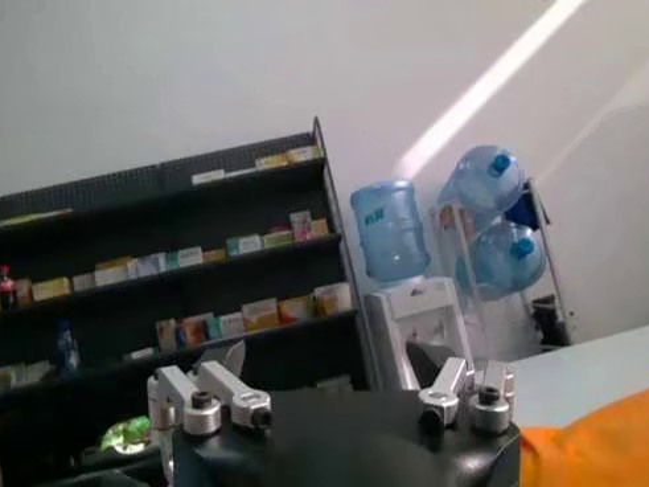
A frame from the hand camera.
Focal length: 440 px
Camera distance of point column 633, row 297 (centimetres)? 211
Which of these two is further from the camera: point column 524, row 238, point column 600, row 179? point column 600, row 179
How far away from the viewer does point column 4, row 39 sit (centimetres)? 191
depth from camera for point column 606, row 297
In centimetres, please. 210
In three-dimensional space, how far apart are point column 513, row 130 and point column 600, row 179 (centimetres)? 49
